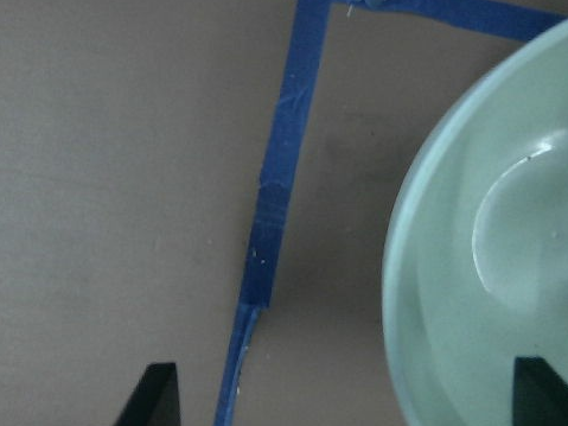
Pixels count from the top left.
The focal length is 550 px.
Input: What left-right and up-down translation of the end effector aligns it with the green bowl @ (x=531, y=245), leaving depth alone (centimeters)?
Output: 6.2cm to the right, then 3.3cm up
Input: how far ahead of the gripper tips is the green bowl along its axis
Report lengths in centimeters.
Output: 2.0cm
